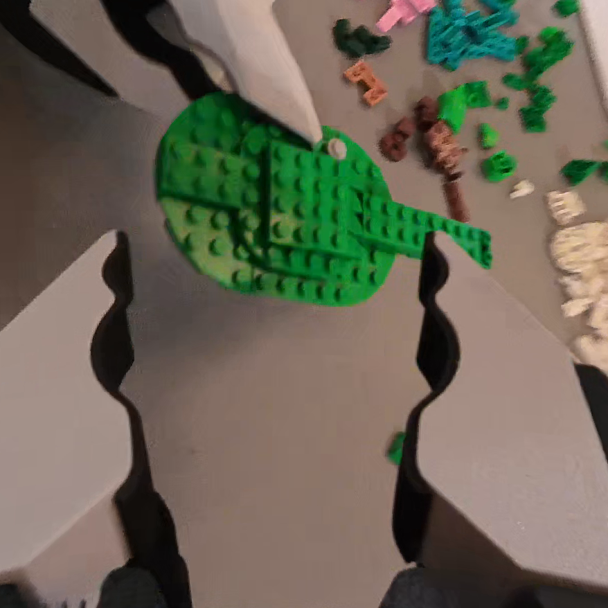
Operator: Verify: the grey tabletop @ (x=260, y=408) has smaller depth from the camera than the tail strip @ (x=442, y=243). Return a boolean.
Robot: false
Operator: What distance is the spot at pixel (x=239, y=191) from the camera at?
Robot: ~16.3 cm
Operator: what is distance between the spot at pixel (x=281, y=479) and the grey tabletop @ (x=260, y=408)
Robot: ~3.2 cm
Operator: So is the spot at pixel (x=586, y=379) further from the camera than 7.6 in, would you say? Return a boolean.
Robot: false
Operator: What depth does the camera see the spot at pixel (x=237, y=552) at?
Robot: ~23.0 cm
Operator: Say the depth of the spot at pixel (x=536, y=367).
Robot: ~9.2 cm
